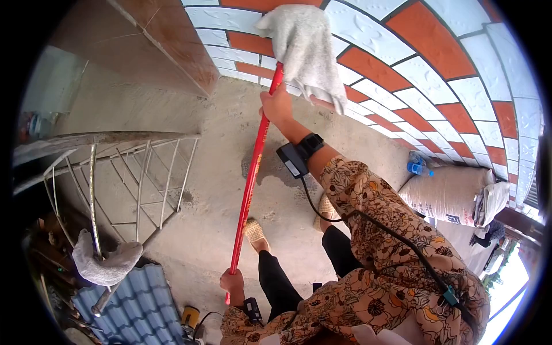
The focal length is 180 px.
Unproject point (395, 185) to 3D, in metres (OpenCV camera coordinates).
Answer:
(0.806, 0.068, 1.053)

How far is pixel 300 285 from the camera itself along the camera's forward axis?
1125 mm

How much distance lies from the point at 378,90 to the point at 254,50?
16.08 inches

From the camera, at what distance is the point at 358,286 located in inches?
7.31

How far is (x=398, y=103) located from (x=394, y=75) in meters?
0.19

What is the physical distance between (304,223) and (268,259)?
0.33 metres

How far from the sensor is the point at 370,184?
0.26m

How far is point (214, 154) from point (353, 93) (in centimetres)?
68.6

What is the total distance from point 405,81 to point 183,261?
1.48 meters

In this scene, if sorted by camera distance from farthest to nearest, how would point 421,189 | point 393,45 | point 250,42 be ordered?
point 421,189 > point 250,42 > point 393,45

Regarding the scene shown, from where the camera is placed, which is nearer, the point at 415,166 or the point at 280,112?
the point at 280,112

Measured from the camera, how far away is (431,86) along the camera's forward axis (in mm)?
281

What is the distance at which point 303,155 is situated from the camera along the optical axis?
1.134 feet

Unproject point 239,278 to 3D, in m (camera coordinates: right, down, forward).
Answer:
(-0.132, 0.323, 0.473)

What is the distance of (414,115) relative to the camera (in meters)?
0.51

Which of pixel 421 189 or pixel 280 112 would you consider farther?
pixel 421 189

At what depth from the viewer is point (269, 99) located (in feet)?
1.15

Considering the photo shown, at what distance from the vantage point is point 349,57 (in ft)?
1.14

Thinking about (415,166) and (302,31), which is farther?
(415,166)

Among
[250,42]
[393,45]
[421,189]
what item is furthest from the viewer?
[421,189]

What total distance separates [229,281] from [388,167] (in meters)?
1.11

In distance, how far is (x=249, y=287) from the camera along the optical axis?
109.6 centimetres

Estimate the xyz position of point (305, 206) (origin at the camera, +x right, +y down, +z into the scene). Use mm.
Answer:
(133, 172, 956)
